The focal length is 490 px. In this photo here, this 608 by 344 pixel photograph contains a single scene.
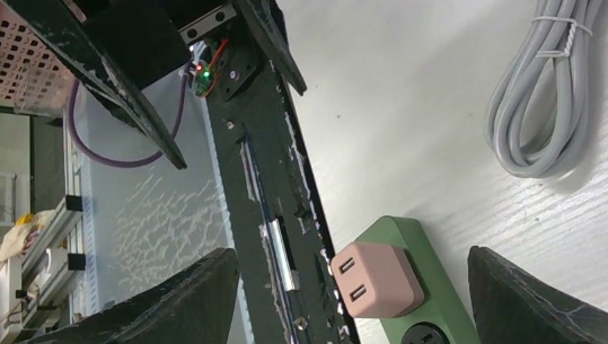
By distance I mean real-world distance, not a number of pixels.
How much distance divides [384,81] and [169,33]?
0.554 ft

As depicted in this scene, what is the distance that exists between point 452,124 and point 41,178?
4.633 metres

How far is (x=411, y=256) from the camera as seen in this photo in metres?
0.302

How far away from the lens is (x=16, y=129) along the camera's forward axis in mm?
5194

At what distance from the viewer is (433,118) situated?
34.3 centimetres

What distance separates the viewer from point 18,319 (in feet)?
3.018

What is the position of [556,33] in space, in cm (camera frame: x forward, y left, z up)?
(25.2, -13.6, 7.5)

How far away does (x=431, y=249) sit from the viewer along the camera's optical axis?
320 millimetres

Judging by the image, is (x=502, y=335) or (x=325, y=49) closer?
(x=502, y=335)

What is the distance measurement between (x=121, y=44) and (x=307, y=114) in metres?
0.199

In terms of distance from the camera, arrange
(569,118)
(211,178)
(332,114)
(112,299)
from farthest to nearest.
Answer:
(112,299) → (211,178) → (332,114) → (569,118)

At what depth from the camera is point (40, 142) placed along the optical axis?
4.534 metres

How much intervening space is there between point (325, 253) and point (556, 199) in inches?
7.60

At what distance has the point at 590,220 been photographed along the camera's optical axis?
25.1 centimetres

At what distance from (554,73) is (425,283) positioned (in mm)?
145

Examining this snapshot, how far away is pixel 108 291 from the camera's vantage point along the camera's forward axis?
71.7cm

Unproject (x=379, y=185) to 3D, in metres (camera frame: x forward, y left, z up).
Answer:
(0.371, -0.059, -0.011)

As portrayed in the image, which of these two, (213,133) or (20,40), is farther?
(20,40)

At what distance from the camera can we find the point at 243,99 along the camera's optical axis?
530 mm

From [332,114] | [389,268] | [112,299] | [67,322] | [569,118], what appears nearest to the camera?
[569,118]

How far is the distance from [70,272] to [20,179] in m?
4.697

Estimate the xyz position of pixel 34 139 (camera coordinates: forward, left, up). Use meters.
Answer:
(4.716, 2.429, 0.287)

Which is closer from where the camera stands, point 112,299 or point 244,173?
point 244,173
